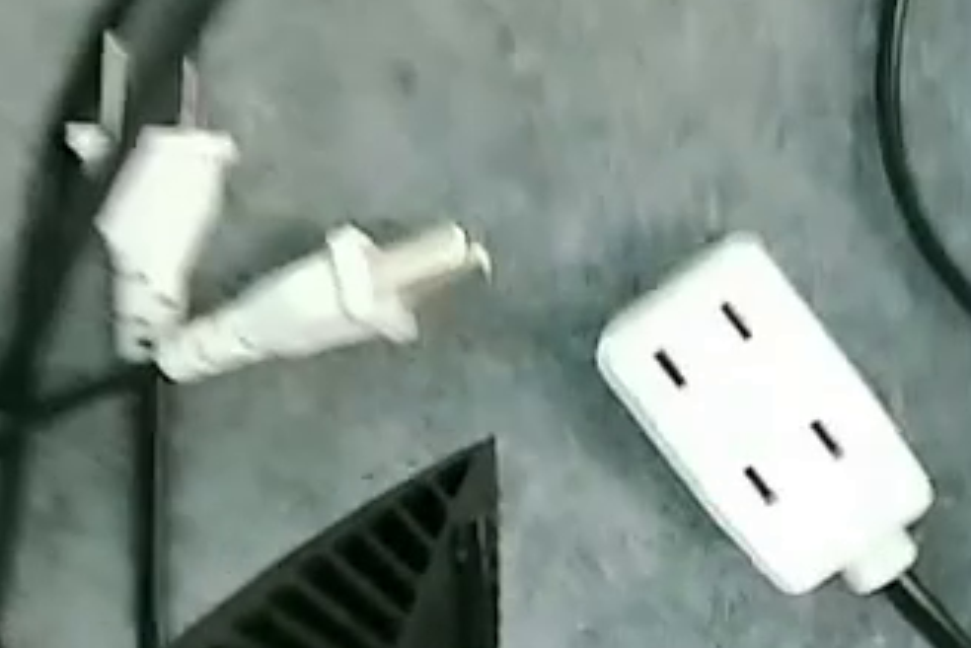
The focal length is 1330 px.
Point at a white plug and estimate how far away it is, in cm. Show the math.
Position in the image: (723, 365)
Opposite edges: (664, 285), (886, 585)
Size in the image = √((886 - 664)² + (585 - 285)²) = 373 px
Real size ≈ 5.8 cm
Depth = focal length · real size / size in the image = 1330 · 5.8 / 373 = 20.7 cm
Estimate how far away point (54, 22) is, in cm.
22.5
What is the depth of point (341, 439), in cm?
22.2
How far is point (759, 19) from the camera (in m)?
0.210
